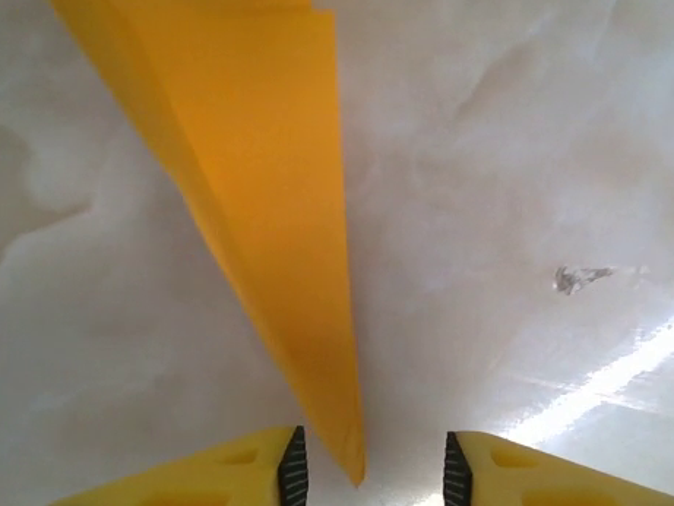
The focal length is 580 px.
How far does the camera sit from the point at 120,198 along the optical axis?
12.2 cm

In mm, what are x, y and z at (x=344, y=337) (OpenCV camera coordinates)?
(2, 18, 123)

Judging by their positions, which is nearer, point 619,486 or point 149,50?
point 619,486

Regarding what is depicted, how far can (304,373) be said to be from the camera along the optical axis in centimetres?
12.3

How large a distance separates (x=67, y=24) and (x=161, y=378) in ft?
0.25

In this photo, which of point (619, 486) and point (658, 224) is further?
point (658, 224)

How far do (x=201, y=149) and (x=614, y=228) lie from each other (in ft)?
0.30

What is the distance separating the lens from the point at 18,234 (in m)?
0.12

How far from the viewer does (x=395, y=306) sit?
4.85 inches

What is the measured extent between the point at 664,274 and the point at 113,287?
0.392 ft

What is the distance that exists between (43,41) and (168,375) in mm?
74

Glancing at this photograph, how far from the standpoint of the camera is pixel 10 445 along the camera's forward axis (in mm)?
123

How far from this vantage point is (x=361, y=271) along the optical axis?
0.403ft

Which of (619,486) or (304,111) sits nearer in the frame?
(619,486)

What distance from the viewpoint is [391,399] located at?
0.12 m

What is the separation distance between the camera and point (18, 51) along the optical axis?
0.396 ft

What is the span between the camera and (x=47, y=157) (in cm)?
12.1

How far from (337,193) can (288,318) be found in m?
0.03

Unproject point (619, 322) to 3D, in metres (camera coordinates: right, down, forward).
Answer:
(0.063, 0.015, 0.124)

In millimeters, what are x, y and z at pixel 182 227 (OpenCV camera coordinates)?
(-32, -5, 122)

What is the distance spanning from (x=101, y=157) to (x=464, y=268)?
0.261ft
